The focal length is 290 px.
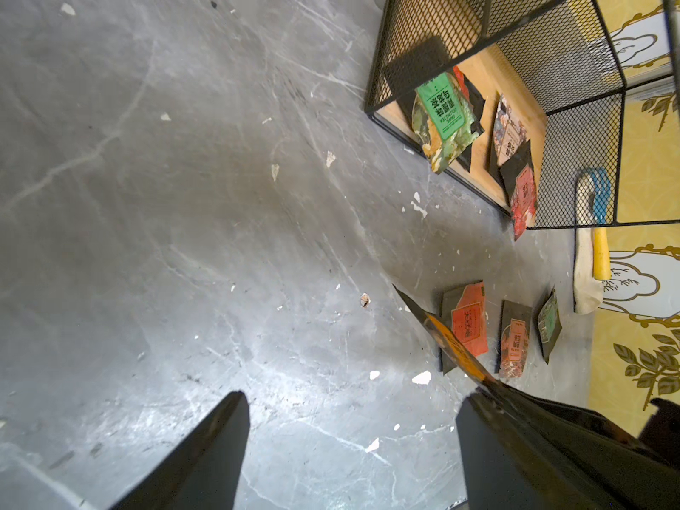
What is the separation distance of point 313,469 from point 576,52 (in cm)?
45.3

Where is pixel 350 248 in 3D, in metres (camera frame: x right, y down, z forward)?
(0.009, -0.005, 0.216)

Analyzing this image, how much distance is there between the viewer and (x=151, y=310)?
14.7cm

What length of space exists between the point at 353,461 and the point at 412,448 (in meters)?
0.070

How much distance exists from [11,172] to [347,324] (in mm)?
187

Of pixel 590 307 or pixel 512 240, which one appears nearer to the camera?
pixel 512 240

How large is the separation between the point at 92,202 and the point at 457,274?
291 millimetres

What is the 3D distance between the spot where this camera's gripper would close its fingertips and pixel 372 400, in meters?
0.152

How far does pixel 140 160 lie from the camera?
14.2cm

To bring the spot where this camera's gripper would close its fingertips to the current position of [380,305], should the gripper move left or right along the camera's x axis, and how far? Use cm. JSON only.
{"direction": "right", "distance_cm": 3.1}

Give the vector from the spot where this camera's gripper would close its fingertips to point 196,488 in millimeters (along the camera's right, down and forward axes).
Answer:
(-37, 4, -27)

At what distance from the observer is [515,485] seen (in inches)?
2.57

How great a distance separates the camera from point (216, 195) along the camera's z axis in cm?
16.2

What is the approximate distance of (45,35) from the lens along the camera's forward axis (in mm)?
122

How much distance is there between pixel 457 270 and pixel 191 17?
0.930 feet

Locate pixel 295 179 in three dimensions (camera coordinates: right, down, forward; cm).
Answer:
(-2.9, -4.7, 18.9)

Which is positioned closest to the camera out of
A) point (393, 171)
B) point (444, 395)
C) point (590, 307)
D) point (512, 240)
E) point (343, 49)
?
point (343, 49)

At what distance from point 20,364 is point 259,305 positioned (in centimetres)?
10.0

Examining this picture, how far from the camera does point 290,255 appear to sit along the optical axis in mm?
188

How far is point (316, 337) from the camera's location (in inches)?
7.92

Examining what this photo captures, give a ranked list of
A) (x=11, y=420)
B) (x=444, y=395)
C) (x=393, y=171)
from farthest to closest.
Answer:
(x=444, y=395), (x=393, y=171), (x=11, y=420)

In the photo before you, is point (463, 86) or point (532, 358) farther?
point (532, 358)

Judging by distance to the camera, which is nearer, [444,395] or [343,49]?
[343,49]

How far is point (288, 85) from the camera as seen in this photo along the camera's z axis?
0.183 m

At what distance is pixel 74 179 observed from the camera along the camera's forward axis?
0.129 m

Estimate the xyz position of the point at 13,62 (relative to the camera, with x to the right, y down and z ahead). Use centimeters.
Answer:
(-13.2, -7.3, 11.7)

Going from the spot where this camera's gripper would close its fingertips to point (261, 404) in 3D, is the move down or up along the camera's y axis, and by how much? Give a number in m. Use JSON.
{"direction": "down", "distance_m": 0.039}
